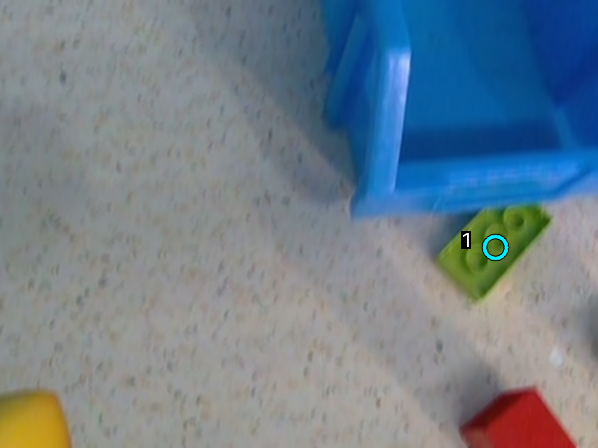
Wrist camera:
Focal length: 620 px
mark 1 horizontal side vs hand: right
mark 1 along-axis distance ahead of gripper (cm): 20.8
